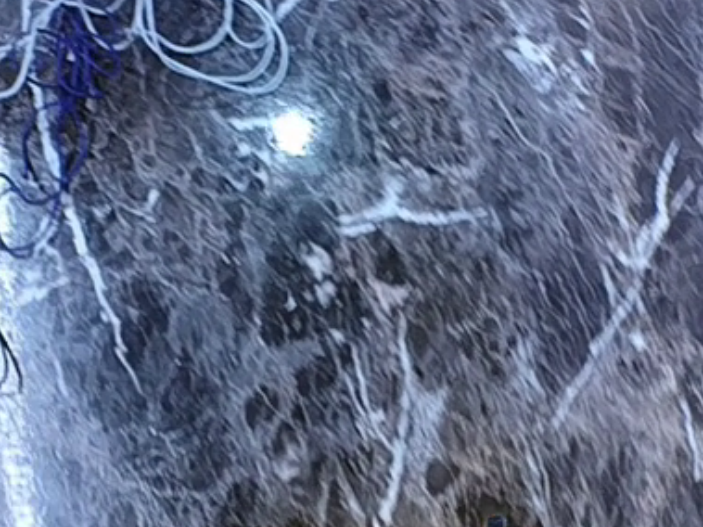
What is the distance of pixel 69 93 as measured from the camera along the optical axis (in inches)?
11.53

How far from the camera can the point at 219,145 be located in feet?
0.962

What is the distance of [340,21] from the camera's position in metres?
0.313

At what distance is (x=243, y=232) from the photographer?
0.286m

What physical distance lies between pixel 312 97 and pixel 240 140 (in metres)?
0.041

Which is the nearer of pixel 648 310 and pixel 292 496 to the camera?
pixel 292 496

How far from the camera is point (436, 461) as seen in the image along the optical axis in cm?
27.1

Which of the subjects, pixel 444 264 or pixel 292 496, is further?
pixel 444 264

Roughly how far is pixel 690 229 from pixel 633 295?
54 millimetres

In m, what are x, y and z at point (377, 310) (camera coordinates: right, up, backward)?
(0.012, -0.021, -0.283)

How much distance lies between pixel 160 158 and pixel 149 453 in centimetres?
13.5

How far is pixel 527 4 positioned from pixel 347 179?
0.148m

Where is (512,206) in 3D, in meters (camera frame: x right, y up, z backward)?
(0.078, 0.027, -0.298)

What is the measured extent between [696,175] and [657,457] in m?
0.153

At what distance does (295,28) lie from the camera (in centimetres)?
31.0

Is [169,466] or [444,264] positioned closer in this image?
[169,466]

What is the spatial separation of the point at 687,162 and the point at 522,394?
160 millimetres

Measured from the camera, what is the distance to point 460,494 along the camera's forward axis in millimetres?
268

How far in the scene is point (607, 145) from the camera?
0.310 meters

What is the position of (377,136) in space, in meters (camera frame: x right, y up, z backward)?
(0.012, 0.061, -0.301)

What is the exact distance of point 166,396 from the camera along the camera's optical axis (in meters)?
0.267
